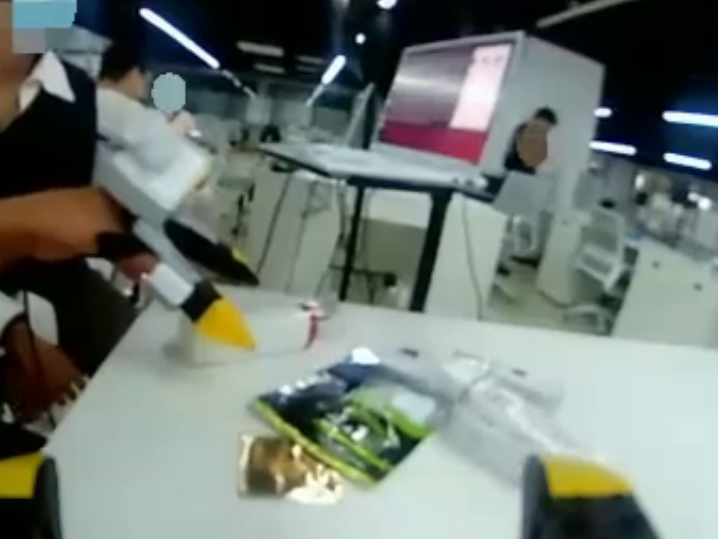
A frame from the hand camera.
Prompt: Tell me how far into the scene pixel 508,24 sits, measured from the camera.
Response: I'd say 435.3 centimeters.

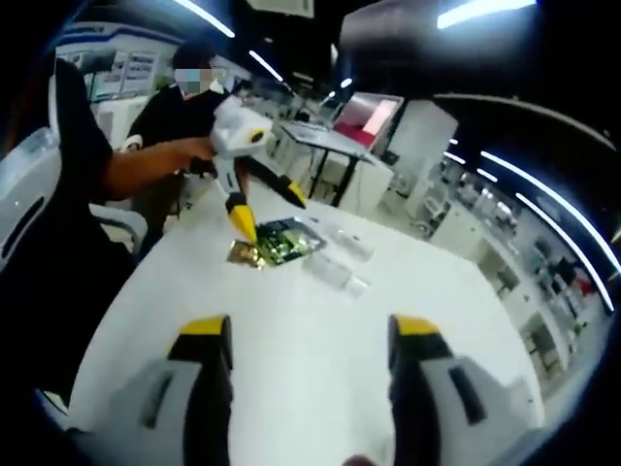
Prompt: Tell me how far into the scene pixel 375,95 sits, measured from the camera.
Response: I'd say 64.6 centimeters.

